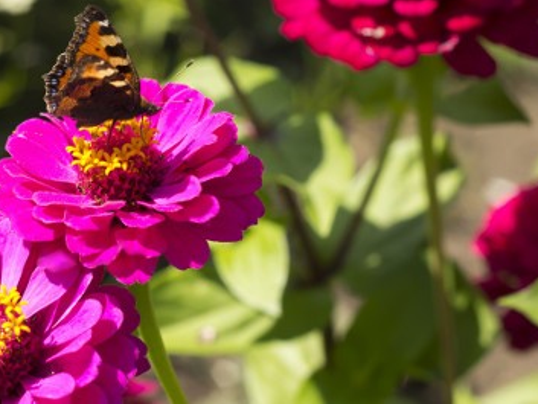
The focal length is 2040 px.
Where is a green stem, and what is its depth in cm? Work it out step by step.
Location: (366, 194)
Edge pixels: (328, 278), (403, 105)
Span in pixels = √((403 - 328)² + (278 - 105)²) = 189 px
Physical span ≈ 4.9 cm
Depth = focal length × physical span / span in pixels = 2040 × 4.9 / 189 = 52.9 cm
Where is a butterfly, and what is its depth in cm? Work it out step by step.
Location: (95, 75)
Edge pixels: (86, 6), (101, 122)
Span in pixels = √((101 - 86)² + (122 - 6)²) = 117 px
Physical span ≈ 2.3 cm
Depth = focal length × physical span / span in pixels = 2040 × 2.3 / 117 = 40.1 cm
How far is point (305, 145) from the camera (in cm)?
50.5
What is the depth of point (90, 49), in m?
0.407
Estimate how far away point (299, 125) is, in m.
0.511
